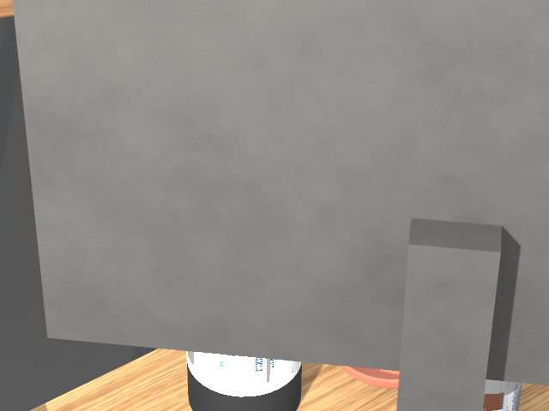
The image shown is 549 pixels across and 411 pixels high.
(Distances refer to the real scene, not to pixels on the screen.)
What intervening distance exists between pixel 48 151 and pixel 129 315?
0.137 meters

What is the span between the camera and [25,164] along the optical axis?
2543mm

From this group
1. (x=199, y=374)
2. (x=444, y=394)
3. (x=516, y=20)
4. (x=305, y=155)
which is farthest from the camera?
(x=199, y=374)

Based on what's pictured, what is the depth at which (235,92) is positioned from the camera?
0.978 m

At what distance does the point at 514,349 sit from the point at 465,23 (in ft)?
0.810

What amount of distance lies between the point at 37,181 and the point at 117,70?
0.104 meters

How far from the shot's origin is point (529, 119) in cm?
96.3

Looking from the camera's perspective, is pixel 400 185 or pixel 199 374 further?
pixel 199 374

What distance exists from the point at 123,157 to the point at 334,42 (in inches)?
6.23

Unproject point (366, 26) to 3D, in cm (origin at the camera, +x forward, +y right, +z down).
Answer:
(93.9, 5.2, -10.1)

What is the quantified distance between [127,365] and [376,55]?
46.0 centimetres

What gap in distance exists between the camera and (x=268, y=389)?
123.4 centimetres

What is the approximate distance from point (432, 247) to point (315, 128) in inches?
3.94

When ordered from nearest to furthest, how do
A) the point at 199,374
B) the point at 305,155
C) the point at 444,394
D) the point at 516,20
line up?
the point at 516,20 < the point at 305,155 < the point at 444,394 < the point at 199,374

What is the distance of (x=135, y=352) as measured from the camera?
2213 millimetres

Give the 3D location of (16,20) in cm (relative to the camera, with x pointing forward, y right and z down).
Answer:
(96.7, -15.0, -10.8)

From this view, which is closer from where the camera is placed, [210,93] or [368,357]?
[210,93]

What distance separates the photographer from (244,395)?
1.233m

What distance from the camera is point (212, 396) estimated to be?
1244 mm

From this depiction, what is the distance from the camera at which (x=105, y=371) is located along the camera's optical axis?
7.167ft

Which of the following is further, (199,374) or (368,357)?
(199,374)

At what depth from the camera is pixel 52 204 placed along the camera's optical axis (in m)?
1.048

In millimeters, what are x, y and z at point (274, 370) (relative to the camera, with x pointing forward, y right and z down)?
(1226, 0, 122)
